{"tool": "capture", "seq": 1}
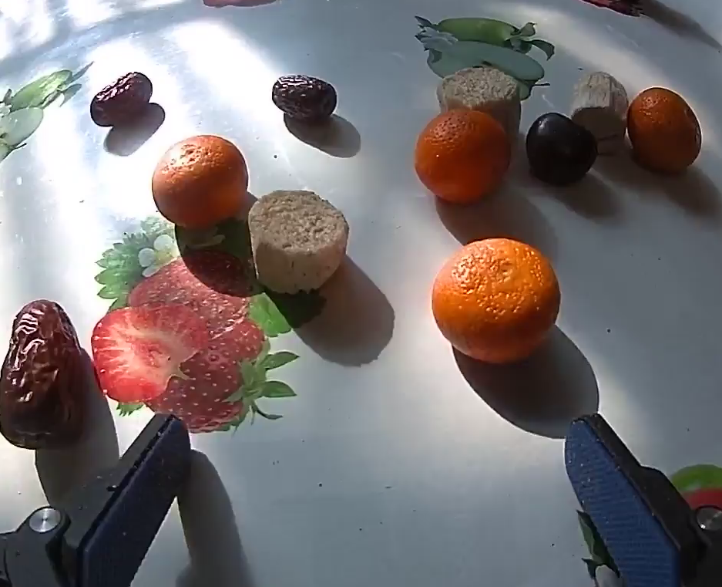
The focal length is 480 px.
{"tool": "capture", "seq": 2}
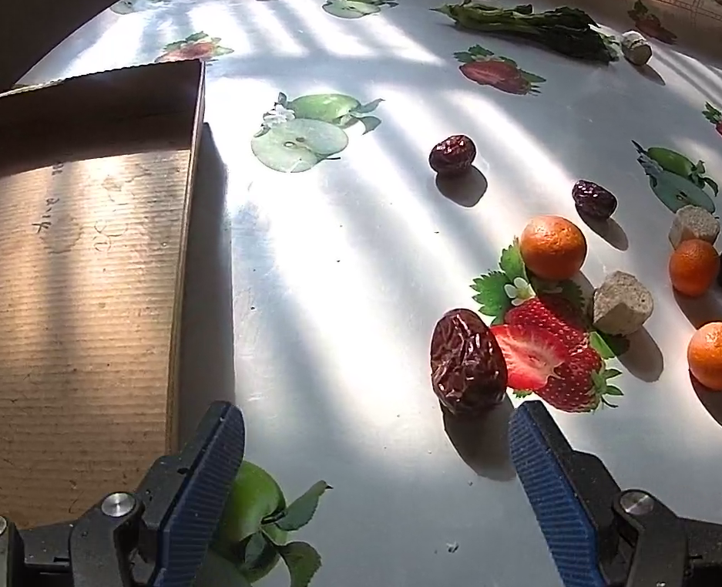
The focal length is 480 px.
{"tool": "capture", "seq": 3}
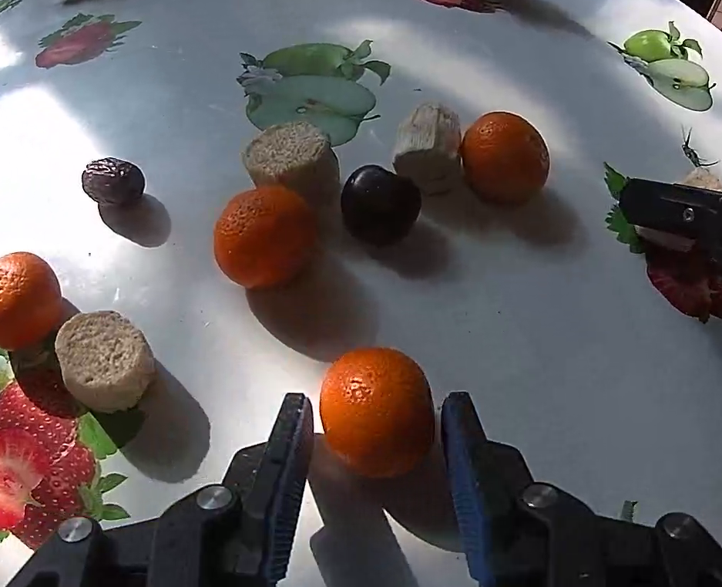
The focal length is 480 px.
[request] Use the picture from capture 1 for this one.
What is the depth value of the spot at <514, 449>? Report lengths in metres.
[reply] 0.113
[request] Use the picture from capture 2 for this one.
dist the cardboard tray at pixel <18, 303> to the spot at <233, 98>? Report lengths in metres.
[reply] 0.203
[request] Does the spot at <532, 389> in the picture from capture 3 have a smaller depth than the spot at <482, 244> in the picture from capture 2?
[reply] yes
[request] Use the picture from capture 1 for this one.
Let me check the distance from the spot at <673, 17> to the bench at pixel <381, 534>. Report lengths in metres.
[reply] 0.414
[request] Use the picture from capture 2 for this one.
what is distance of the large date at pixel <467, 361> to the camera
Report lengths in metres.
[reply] 0.167
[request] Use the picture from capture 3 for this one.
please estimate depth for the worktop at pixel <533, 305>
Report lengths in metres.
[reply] 0.156
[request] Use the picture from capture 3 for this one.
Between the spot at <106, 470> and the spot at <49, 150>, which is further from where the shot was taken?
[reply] spot at <49, 150>
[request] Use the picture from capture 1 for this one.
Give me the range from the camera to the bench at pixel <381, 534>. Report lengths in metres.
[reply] 0.103
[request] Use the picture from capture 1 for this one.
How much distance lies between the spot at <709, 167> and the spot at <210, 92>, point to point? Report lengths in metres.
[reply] 0.237
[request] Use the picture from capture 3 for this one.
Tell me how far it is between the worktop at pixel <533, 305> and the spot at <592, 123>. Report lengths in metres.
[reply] 0.130
